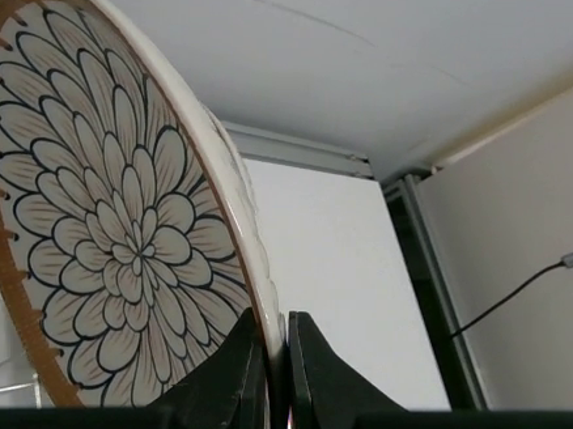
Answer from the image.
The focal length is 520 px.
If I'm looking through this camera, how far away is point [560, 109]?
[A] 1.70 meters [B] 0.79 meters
[B]
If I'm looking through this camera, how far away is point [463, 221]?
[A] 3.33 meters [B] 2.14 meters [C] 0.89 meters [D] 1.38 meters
[C]
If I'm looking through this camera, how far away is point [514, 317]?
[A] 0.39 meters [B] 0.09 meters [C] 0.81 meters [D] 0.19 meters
[C]
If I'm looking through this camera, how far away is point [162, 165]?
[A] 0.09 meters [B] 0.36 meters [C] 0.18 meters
[C]
